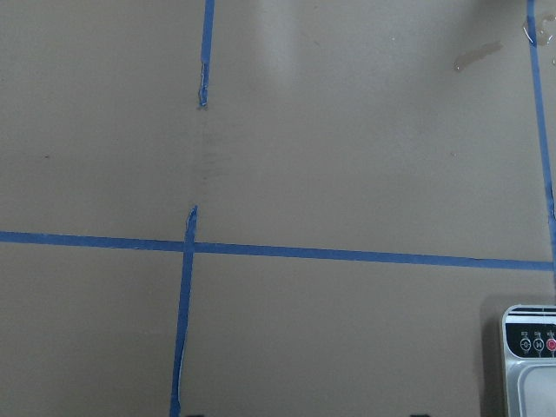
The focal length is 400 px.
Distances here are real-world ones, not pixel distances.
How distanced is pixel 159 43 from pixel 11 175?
0.199 meters

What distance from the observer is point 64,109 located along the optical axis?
405 mm

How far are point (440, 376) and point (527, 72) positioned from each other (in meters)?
0.373

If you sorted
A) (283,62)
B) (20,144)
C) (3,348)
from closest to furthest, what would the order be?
(3,348) → (20,144) → (283,62)

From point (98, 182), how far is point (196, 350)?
189 mm

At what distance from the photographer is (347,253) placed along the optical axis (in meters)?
0.416

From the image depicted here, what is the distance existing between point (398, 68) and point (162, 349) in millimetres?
393

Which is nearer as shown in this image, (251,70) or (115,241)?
(115,241)

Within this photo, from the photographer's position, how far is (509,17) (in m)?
0.502

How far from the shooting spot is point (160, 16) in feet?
1.437

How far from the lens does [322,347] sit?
0.395 m

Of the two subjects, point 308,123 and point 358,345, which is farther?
point 308,123

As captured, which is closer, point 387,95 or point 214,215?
point 214,215

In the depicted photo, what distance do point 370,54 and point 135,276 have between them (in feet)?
1.155

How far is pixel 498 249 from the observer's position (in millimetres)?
439

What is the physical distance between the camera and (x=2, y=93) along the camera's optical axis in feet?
1.311

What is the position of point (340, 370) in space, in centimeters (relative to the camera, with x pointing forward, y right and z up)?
(39.3, 6.0, -15.5)

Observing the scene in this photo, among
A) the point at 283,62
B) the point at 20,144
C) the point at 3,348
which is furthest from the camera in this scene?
the point at 283,62

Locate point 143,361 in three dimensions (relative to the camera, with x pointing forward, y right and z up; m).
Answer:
(0.370, -0.123, -0.138)

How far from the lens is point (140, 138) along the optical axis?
1.344ft

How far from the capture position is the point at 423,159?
44.8 cm

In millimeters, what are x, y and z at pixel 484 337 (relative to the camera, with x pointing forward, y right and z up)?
(418, 213, -131)

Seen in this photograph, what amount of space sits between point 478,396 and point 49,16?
59.0 centimetres
